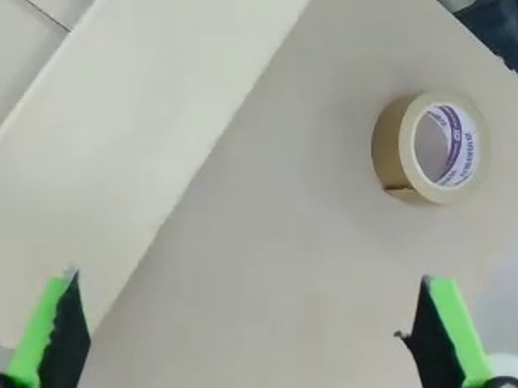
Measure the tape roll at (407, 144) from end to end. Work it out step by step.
Real span ≈ 10.2 cm
Edge pixels: (425, 201), (434, 92)
Apparent span = √((434 − 425)² + (201 − 92)²) = 109 px
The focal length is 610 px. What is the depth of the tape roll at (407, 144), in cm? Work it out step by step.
Depth = focal length × real span ÷ apparent span = 610 × 10.2 ÷ 109 = 57.1 cm
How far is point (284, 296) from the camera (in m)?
0.536
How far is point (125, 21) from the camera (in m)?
0.413
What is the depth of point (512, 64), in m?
1.315
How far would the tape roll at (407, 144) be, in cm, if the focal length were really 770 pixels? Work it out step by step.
Depth = focal length × real span ÷ apparent span = 770 × 10.2 ÷ 109 = 72.1 cm
